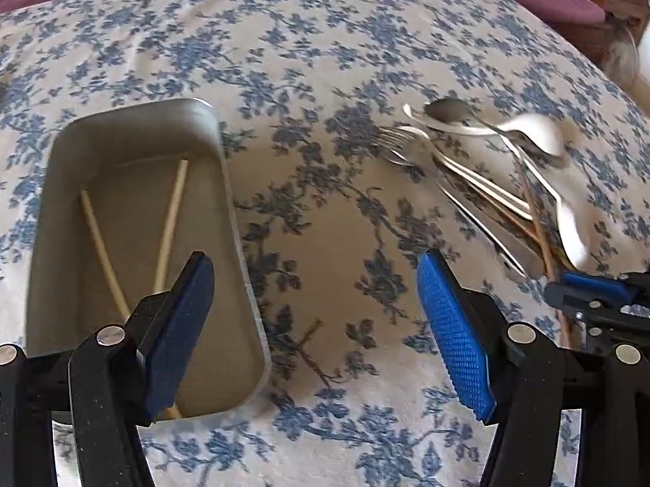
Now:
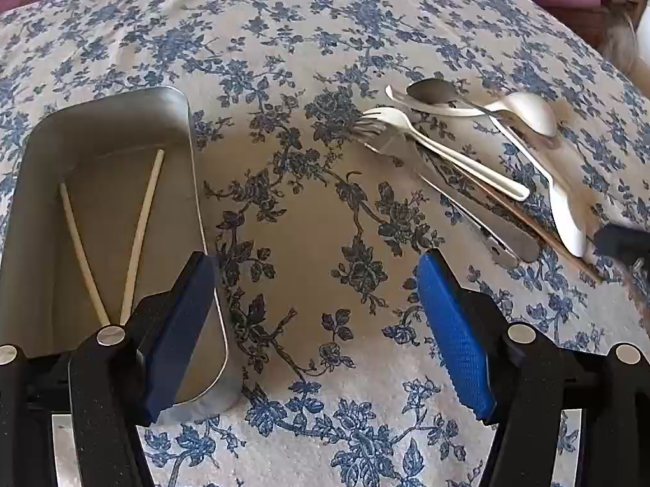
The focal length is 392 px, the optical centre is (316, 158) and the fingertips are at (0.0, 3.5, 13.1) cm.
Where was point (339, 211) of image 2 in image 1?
[361, 226]
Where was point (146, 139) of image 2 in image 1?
[169, 149]
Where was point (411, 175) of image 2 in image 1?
[428, 191]
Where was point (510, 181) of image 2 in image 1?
[520, 200]
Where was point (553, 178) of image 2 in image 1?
[560, 197]
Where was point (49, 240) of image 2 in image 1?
[73, 249]
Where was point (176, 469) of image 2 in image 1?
[205, 474]
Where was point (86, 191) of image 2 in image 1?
[109, 200]
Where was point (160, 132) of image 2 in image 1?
[185, 143]
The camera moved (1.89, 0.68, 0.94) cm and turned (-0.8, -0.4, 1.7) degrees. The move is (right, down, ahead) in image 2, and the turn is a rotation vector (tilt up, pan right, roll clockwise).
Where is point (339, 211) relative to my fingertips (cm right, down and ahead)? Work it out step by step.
Same point in image 1: (361, 226)
Lens distortion: small
Corrected for the turn = (361, 226) rotated by (0.8, 0.4, -1.7) degrees = (366, 219)
Disparity in x = 366 - 339 = 27 px
Pixels from centre = 366 - 316 = 50 px
Depth = (focal length · move right - pixels from centre · move ahead) / disparity = (392 · 1.89 - 50 · 0.94) / 27 = (740.88 - 47) / 27 = 693.88 / 27 = 25.7 cm
Right of the camera = (x - centre x) · depth / focal length = (339 - 316) · 25.7 / 392 = 1.5 cm
Down from the camera = (y - centre y) · depth / focal length = (211 - 158) · 25.7 / 392 = 3.5 cm
From the fingertips = (right, down, depth) - fingertips = (1.5, 3.5, 25.7) - (0.0, 3.5, 13.1) = (1.5, 0.0, 12.6) cm
Between the fingers? no
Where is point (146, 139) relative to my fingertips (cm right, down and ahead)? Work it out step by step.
Same point in image 1: (169, 149)
Lens distortion: too large to triangulate
Estimated depth ≈ 28.1 cm
Right of the camera ≈ -13.1 cm
Down from the camera ≈ -1.5 cm
From the fingertips = (right, down, depth) - fingertips = (-13.1, -1.5, 28.1) - (0.0, 3.5, 13.1) = (-13.1, -5.0, 15.0) cm
Between the fingers? no
